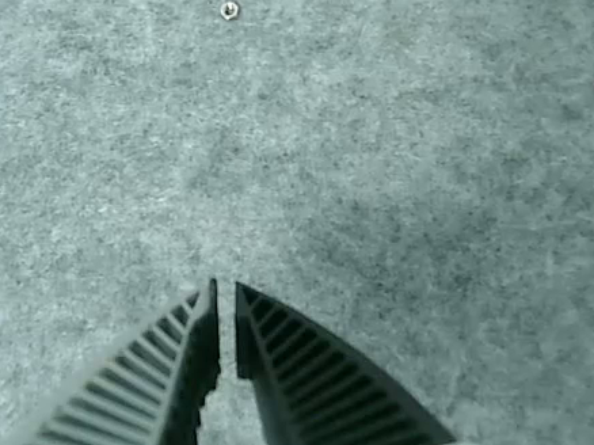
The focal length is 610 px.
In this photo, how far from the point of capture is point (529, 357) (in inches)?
6.59

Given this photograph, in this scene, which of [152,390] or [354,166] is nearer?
[152,390]

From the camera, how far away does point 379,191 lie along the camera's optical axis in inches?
6.81

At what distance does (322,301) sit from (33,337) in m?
0.083

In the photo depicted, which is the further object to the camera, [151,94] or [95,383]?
[151,94]

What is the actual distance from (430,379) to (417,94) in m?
0.079

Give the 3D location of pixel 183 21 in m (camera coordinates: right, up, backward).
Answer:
(-0.034, 0.060, -0.181)

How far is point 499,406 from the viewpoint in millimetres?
167

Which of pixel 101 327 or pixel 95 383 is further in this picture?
pixel 101 327

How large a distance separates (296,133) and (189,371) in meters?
0.091

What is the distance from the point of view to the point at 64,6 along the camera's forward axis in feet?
0.602

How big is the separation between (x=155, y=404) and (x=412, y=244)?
0.098 metres

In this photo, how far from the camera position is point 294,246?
17.3 cm

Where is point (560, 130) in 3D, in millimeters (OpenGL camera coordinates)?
(74, 26, -172)

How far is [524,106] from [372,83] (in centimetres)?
4.3

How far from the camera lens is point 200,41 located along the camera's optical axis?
7.09 inches

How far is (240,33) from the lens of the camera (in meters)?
0.180

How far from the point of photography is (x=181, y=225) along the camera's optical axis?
0.575 ft

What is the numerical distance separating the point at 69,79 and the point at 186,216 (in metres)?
0.055

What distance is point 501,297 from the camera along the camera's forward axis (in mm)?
169

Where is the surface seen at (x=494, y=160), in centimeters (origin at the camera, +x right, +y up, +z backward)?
(5.5, 1.7, -17.2)
